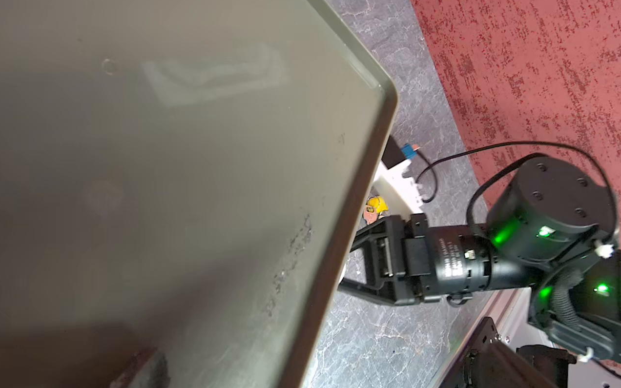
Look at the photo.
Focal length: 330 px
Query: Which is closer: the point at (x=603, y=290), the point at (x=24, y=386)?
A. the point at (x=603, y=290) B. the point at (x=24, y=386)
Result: B.
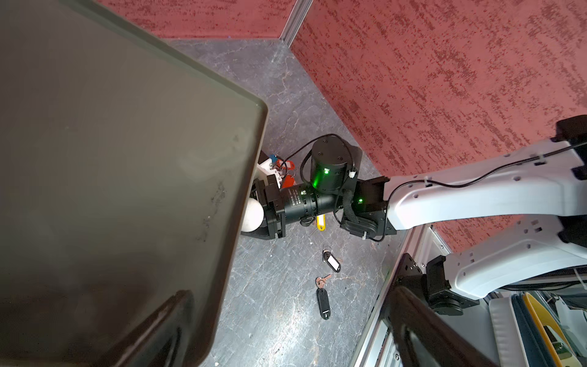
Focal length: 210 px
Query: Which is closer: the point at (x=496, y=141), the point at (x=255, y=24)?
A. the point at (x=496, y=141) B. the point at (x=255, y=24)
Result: A.
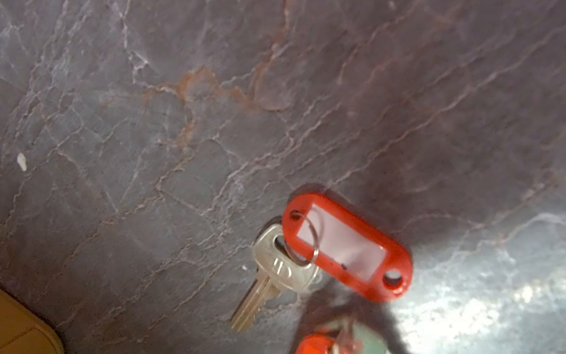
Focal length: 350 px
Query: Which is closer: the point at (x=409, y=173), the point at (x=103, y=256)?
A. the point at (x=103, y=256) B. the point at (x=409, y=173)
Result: B.
